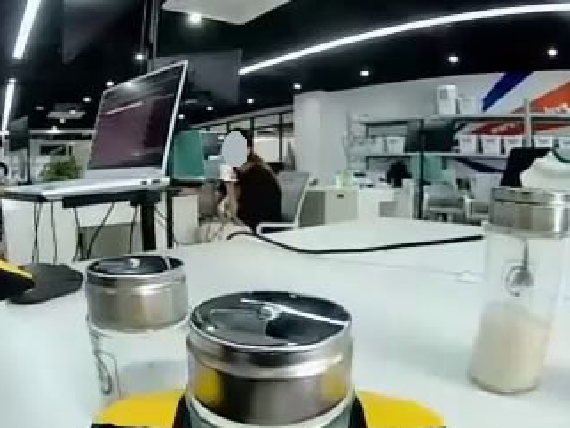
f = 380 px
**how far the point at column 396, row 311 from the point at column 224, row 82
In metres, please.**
Approximately 1.79 metres.

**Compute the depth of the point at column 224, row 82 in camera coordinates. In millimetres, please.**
Its depth is about 1894 millimetres.

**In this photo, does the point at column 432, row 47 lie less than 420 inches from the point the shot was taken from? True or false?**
true

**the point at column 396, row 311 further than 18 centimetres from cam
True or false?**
true

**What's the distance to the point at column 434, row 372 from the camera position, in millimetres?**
Close to 221 millimetres.

